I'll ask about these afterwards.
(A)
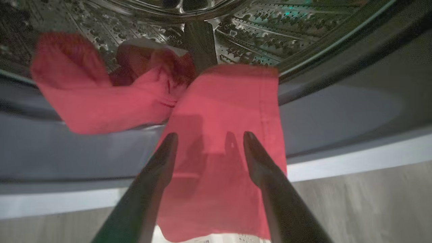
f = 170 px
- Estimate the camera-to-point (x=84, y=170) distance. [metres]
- 0.142 m
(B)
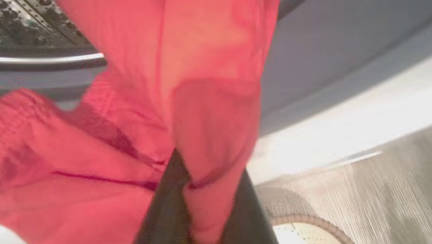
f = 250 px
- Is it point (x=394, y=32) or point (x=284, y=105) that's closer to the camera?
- point (x=394, y=32)
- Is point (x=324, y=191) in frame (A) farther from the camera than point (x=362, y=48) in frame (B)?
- yes
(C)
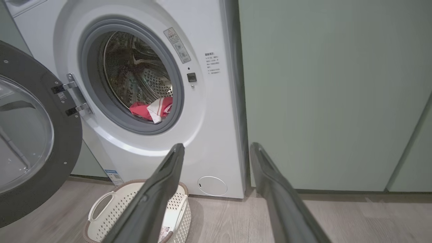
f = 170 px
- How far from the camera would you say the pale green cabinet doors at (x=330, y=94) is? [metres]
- 0.394 m
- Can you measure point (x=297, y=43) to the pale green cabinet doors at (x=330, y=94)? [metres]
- 0.147 m
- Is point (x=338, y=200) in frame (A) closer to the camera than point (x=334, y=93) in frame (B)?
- no
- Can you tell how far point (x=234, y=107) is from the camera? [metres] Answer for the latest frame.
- 0.452 m
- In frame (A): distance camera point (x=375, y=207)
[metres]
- 0.612 m
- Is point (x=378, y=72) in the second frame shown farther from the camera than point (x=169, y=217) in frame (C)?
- no
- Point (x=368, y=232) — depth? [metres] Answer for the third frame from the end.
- 0.561 m
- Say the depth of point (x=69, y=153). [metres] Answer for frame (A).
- 0.138 m
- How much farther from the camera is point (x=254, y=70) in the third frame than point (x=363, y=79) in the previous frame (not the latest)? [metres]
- 0.253 m
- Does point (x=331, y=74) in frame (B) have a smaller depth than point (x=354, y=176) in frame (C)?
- yes
